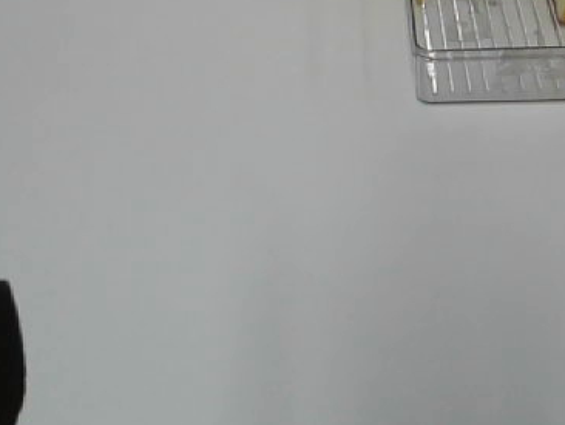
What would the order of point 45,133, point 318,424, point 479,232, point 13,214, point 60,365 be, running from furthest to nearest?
1. point 45,133
2. point 13,214
3. point 479,232
4. point 60,365
5. point 318,424

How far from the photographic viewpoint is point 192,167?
449 mm

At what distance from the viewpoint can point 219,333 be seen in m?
0.390

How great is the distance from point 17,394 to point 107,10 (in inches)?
17.69

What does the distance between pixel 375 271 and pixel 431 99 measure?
0.417 ft

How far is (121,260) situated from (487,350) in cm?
19.4

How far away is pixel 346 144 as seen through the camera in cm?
45.2

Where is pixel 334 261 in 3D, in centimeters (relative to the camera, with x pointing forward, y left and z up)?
(40.8, -2.8, -2.6)

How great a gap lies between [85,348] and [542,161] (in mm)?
269

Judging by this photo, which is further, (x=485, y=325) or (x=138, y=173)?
(x=138, y=173)

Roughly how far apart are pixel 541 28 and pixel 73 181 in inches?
12.51

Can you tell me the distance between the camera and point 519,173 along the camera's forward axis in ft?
1.423

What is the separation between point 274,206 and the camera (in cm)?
43.1

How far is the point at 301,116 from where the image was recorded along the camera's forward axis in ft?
1.532

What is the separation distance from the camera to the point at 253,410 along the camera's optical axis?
14.47 inches

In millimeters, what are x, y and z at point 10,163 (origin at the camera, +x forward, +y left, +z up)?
(460, 160, 30)

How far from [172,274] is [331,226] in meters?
0.088

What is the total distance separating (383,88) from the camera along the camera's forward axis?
476 mm

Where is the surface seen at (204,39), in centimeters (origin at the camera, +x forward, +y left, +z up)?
(51.0, 5.3, 11.7)

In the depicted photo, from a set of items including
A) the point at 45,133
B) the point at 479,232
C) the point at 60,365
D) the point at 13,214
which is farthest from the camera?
the point at 45,133

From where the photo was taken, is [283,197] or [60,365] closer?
[60,365]

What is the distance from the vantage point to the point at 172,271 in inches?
16.20

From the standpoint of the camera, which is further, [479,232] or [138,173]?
[138,173]
